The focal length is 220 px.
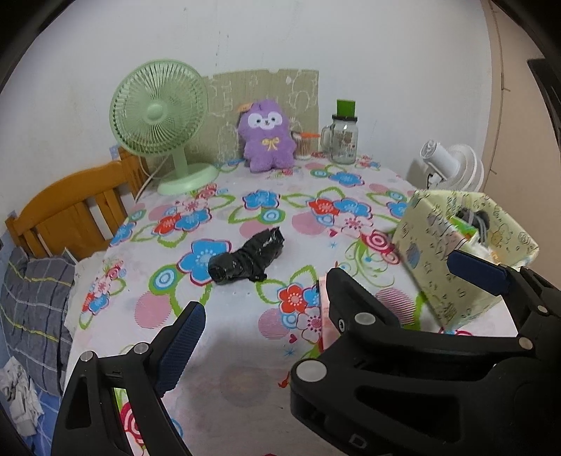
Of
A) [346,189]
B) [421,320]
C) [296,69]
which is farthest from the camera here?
[296,69]

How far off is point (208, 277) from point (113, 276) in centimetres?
17.4

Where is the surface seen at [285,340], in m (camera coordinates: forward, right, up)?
(0.201, 0.003, -0.094)

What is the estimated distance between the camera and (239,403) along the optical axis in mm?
150

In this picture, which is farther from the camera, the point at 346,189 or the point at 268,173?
the point at 268,173

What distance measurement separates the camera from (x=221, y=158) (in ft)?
2.018

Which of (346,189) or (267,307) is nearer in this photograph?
(267,307)

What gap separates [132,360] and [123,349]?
0.190 m

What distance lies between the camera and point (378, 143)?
0.690 m

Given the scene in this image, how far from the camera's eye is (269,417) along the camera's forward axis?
5.53 inches

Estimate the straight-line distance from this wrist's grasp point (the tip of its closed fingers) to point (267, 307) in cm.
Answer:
10.8

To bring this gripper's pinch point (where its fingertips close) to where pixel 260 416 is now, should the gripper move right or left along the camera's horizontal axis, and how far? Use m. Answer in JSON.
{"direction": "left", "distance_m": 0.019}

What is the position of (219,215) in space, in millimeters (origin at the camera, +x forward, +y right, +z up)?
(378, -115, 53)

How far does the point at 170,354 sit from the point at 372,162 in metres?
0.682

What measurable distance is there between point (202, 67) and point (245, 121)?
0.227m

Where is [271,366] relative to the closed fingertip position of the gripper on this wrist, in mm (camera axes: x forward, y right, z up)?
(49, -10, -79)

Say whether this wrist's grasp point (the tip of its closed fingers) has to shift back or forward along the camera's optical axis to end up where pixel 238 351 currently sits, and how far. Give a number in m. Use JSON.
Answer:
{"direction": "forward", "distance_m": 0.060}

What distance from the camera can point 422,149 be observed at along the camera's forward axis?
64.3cm

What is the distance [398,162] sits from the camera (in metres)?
0.756

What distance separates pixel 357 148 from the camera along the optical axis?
27.25 inches

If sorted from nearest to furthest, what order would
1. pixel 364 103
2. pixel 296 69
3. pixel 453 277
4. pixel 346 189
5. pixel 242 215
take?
pixel 453 277 < pixel 242 215 < pixel 346 189 < pixel 296 69 < pixel 364 103

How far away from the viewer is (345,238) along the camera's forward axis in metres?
0.316

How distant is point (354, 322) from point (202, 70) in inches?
26.56

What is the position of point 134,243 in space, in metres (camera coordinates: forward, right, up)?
(0.326, -0.270, 0.002)

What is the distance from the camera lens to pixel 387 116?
2.043ft

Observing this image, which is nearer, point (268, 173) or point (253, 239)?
point (253, 239)

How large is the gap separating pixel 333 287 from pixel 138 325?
239 mm
